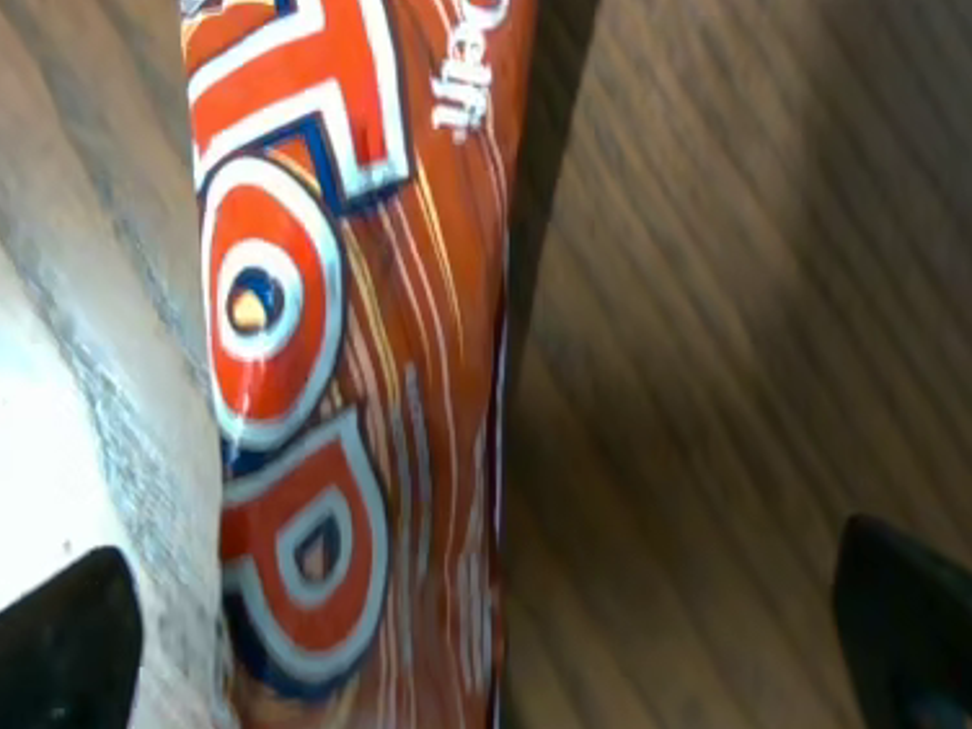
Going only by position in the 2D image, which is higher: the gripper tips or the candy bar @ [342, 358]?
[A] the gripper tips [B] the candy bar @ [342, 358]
[B]
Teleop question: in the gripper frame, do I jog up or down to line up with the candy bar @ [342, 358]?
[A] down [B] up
[B]
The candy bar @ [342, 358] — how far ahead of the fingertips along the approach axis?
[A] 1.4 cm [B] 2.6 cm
[A]
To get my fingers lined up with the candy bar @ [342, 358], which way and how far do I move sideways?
Left 1.4 cm
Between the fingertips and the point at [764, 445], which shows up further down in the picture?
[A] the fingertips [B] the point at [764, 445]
[A]
